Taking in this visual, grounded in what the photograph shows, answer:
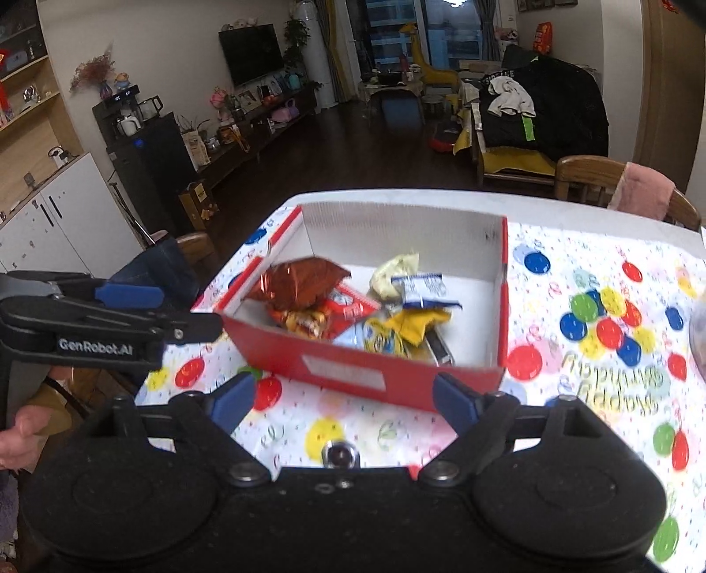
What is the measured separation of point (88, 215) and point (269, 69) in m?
3.016

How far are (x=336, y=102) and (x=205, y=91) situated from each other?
7.285 ft

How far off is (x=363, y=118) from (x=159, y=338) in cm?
398.5

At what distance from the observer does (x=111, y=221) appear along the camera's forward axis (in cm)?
160.0

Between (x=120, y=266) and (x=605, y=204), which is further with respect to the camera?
(x=120, y=266)

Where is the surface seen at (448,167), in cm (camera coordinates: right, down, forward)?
(75.2, -98.4, 220.4)

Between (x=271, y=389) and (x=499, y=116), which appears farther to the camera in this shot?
(x=499, y=116)

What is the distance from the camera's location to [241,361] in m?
0.404

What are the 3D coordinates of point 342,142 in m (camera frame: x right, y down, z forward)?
(-0.037, -1.548, 2.952)

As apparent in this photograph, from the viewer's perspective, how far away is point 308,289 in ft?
1.080

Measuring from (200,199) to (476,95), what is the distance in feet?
7.089

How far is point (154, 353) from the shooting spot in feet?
0.440

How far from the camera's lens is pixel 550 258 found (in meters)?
0.430

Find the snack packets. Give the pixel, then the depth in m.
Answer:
[353,318], 0.376 m

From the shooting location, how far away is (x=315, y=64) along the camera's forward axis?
3708 mm

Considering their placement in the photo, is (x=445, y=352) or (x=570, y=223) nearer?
(x=445, y=352)

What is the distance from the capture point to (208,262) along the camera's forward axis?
0.694 m

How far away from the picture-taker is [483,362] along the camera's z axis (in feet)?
1.119
